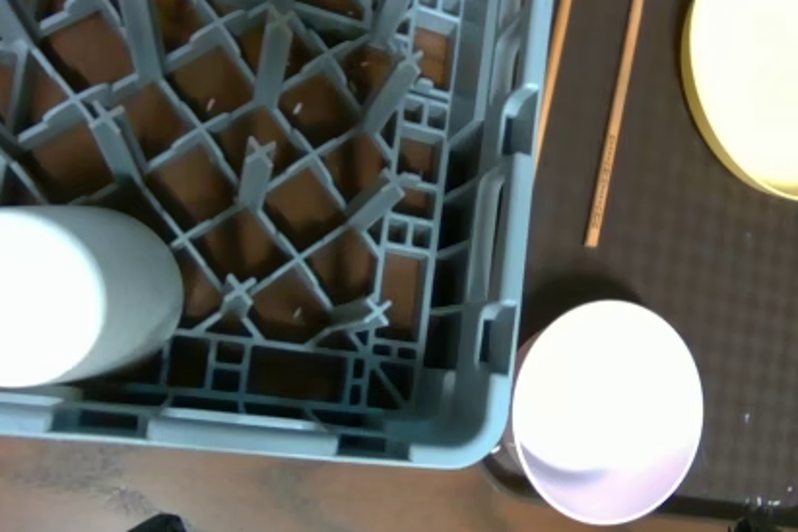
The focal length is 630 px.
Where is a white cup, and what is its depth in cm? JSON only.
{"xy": [41, 282], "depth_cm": 19.8}
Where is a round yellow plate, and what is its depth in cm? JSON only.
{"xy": [783, 51], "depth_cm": 44.9}
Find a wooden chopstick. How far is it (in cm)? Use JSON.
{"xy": [602, 187], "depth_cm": 39.2}
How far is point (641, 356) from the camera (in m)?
0.37
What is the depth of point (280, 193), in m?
0.32
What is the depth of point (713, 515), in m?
0.42
